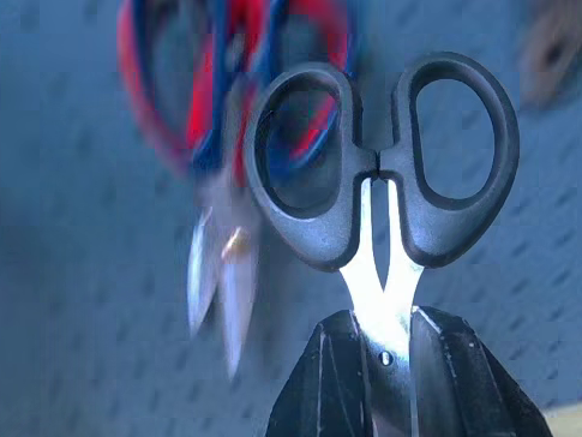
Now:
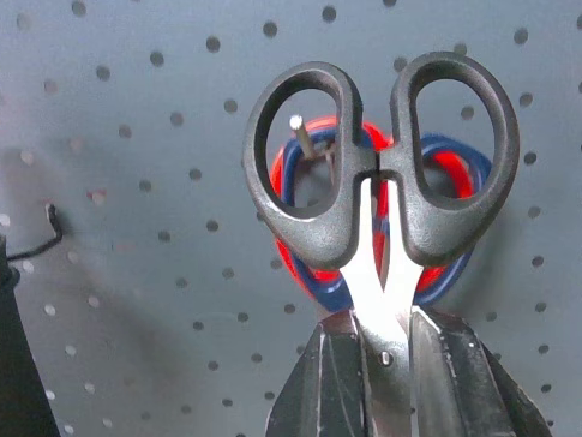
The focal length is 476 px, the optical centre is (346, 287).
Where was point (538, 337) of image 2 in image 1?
hidden
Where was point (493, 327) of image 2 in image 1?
hidden
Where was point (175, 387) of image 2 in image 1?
[32, 293]
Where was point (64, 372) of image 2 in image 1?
out of view
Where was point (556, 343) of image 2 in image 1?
hidden
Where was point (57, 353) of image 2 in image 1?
out of view
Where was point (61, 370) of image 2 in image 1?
out of view
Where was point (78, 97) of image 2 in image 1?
out of view
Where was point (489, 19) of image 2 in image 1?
out of view
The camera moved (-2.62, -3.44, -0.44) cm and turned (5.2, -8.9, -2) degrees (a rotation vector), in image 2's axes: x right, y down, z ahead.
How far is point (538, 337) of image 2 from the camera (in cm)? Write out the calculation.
Match in image 1: hidden, so can't triangulate
Depth ≈ 24.7 cm
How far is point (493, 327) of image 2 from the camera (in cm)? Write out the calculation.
Match in image 1: hidden, so can't triangulate
Depth ≈ 24.3 cm
